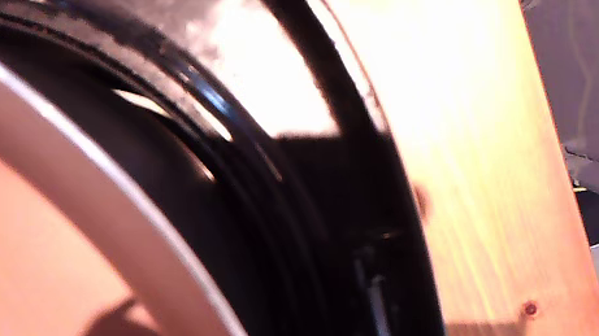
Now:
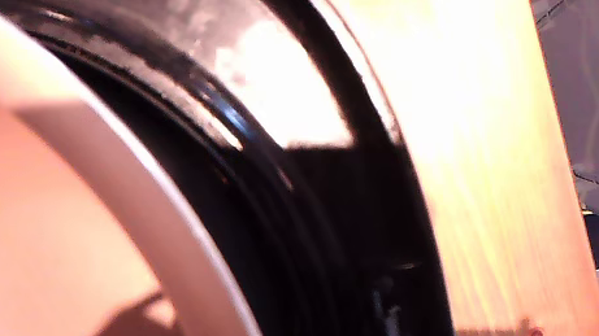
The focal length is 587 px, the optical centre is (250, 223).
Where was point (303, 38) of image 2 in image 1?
[274, 8]
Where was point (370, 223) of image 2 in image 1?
[350, 194]
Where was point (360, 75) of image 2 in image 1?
[334, 43]
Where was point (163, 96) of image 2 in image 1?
[133, 73]
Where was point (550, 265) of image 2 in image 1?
[542, 238]
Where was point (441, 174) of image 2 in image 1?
[429, 152]
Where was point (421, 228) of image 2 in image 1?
[402, 196]
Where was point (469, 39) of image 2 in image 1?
[452, 14]
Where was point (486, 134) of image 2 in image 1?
[473, 109]
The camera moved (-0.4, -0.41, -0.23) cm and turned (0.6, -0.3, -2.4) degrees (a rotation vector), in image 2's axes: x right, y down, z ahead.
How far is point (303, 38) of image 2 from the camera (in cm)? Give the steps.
Same point in image 1: (274, 8)
Lens distortion: small
With the camera's turn undone = (274, 8) rotated by (-0.6, 0.3, 2.4) degrees = (286, 16)
Disparity in y = 16 - 38 = -22 px
Pixels from centre = 16 - 223 = -207 px
Depth = (focal length · move down - pixels from centre · move ahead) / disparity = (587 · (-0.41) - (-207) · (-0.23)) / (-22) = (-240.67 - 47.61) / (-22) = -288.28 / (-22) = 13.1 cm
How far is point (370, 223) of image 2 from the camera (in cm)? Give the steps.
Same point in image 1: (350, 194)
Lens distortion: small
With the camera's turn undone = (350, 194) rotated by (-0.6, 0.3, 2.4) degrees = (354, 204)
Disparity in y = 204 - 223 = -19 px
Pixels from centre = 204 - 223 = -19 px
Depth = (focal length · move down - pixels from centre · move ahead) / disparity = (587 · (-0.41) - (-19) · (-0.23)) / (-19) = (-240.67 - 4.37) / (-19) = -245.04 / (-19) = 12.9 cm
